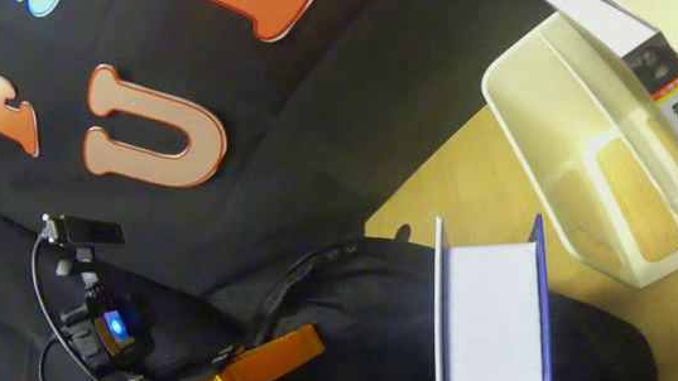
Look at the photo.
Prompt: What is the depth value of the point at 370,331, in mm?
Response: 287 mm

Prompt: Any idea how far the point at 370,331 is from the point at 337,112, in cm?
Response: 47.8 cm

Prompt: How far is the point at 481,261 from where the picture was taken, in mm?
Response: 122 mm

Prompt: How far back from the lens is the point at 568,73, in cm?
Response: 36.3 cm

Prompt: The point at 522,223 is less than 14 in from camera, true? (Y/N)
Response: N

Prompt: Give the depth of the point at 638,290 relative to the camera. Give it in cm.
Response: 27.5 cm

